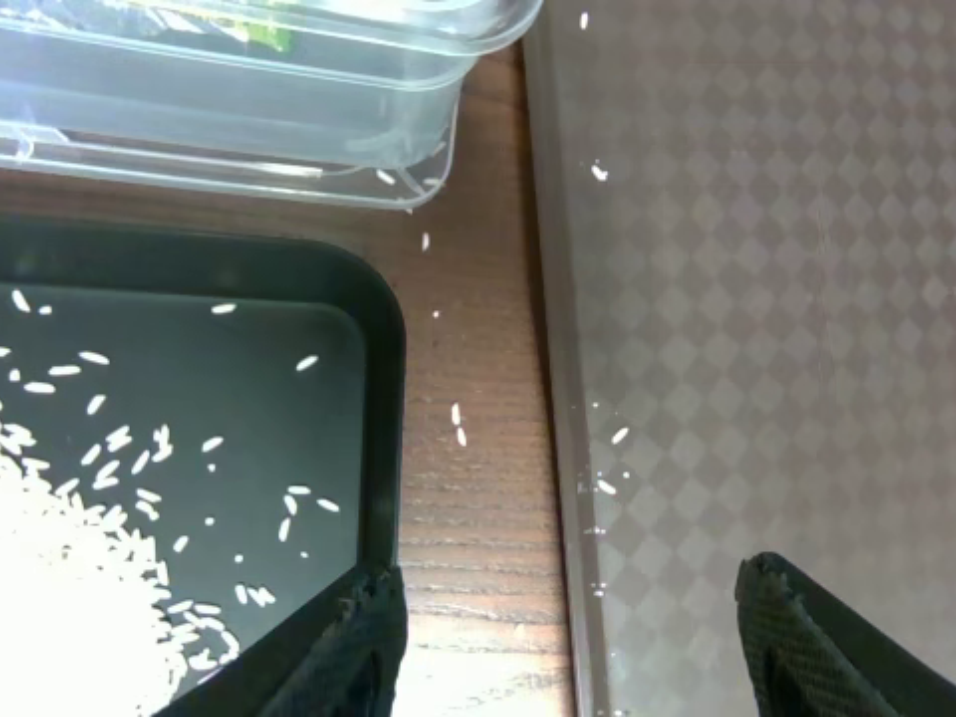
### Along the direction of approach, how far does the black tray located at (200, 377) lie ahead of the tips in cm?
approx. 9.9 cm

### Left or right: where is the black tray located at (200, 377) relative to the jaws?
left

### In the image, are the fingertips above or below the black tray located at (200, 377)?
below

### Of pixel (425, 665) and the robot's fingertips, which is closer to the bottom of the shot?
pixel (425, 665)

